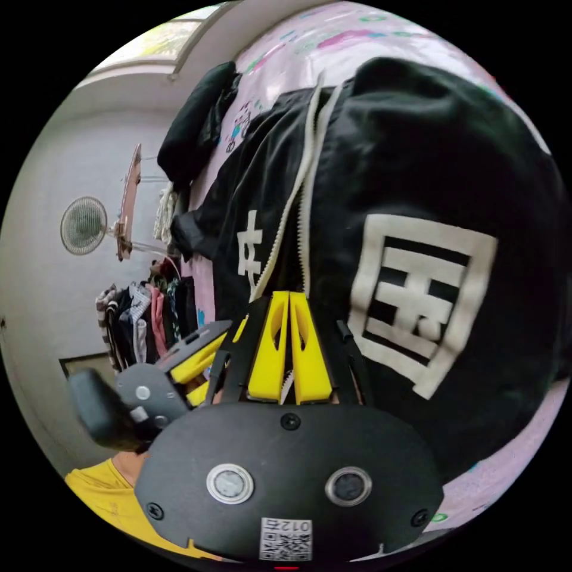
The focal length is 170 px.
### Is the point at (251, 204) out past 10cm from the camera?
yes

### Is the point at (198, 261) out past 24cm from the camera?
yes

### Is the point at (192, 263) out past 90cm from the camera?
no

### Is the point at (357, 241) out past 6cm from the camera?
yes

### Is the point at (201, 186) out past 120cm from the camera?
no

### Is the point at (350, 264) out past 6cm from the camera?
yes

